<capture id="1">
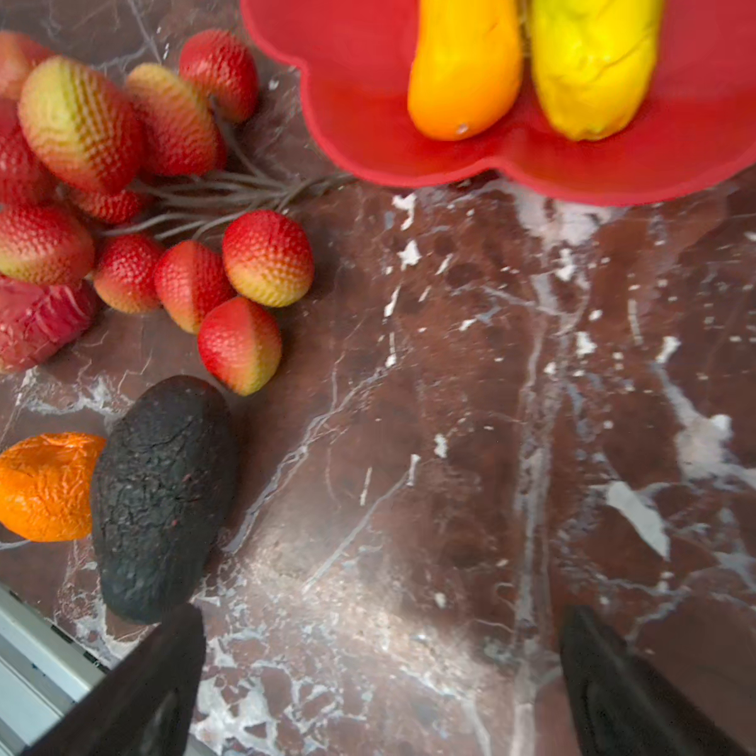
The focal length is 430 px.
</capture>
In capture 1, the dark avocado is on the left.
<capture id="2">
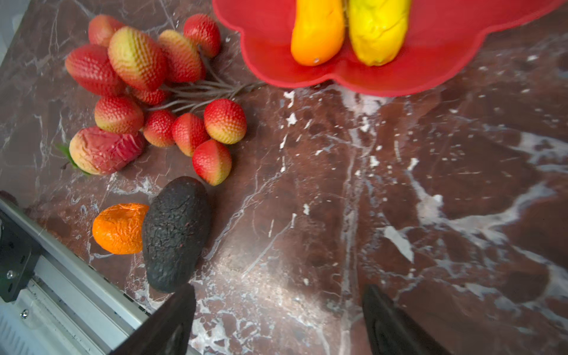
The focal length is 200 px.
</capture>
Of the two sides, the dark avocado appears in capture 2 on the left.
